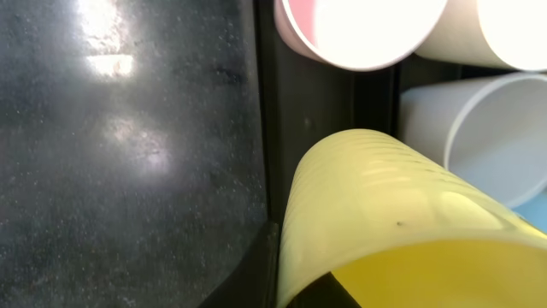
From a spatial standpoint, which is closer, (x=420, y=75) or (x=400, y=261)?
(x=400, y=261)

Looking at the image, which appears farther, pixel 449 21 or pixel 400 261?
pixel 449 21

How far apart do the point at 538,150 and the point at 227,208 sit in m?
0.210

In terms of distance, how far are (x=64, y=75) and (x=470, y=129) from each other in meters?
0.259

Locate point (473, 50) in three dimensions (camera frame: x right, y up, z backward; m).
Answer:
(0.110, 0.055, -0.146)

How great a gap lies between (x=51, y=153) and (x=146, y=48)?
10.0cm

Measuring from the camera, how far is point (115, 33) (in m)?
0.183

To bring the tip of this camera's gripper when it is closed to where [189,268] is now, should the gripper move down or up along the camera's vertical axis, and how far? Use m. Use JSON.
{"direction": "down", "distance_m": 0.061}

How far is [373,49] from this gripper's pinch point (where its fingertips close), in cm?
10.3

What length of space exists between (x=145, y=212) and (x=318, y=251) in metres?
0.186

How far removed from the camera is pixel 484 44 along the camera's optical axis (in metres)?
0.139

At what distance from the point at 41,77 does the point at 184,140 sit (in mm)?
99

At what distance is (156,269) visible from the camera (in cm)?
23.0

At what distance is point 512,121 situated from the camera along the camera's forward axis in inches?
6.34

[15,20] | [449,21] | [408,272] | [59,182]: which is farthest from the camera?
[59,182]

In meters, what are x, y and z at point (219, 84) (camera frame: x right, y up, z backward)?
(-0.035, 0.051, -0.202)

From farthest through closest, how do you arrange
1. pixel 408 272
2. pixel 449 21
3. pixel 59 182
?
pixel 59 182 → pixel 449 21 → pixel 408 272

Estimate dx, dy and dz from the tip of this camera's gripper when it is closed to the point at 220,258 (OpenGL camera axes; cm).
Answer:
(-4.0, -5.4, -14.2)

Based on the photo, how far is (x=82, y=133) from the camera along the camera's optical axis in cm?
19.4

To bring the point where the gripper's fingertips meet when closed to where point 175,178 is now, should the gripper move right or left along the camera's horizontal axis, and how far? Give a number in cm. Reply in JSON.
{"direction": "left", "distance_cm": 7.1}

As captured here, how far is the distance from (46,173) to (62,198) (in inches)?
0.85

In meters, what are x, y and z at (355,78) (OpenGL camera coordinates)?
(0.068, 0.059, -0.212)

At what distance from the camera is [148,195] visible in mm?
213

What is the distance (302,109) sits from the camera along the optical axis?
8.41 inches

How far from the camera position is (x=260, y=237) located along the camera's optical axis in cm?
9.1

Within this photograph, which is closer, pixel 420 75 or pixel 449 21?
pixel 449 21

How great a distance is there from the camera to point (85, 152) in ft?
0.648
